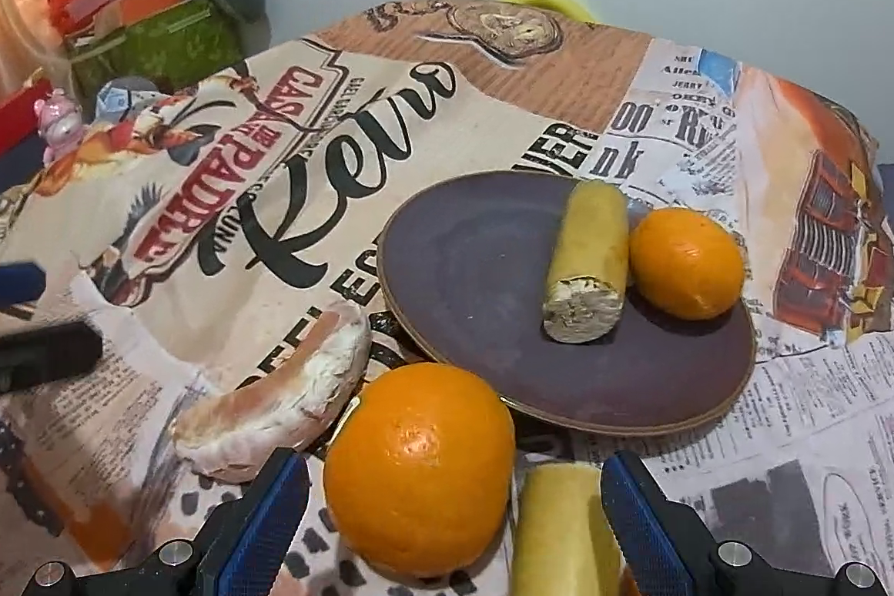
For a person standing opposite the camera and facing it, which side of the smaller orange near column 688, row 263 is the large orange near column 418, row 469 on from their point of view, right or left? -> right
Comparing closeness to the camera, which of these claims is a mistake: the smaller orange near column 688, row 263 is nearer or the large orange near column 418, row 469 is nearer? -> the smaller orange is nearer
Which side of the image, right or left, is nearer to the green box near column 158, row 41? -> left
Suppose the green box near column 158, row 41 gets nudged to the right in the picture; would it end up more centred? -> yes
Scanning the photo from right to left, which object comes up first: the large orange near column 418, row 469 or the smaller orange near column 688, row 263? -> the smaller orange
